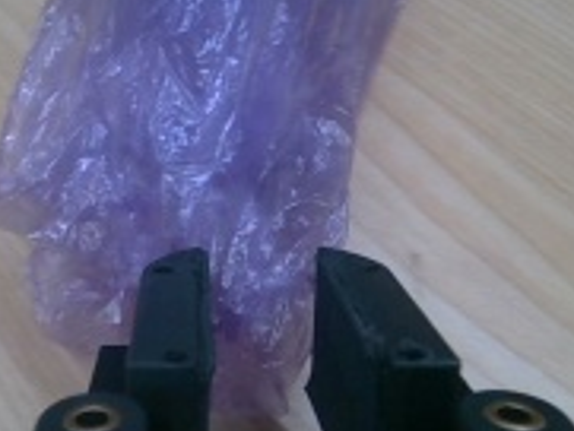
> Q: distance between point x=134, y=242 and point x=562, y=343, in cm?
About 8.5 cm apart.
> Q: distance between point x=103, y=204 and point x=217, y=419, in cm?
About 3.7 cm apart.
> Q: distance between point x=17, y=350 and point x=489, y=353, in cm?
About 8.7 cm apart.
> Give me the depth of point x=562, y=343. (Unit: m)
0.136 m from the camera.
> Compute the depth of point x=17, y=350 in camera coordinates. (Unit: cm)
Approximately 11.7 cm.
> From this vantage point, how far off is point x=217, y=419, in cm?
It's roughly 10.4 cm from the lens.
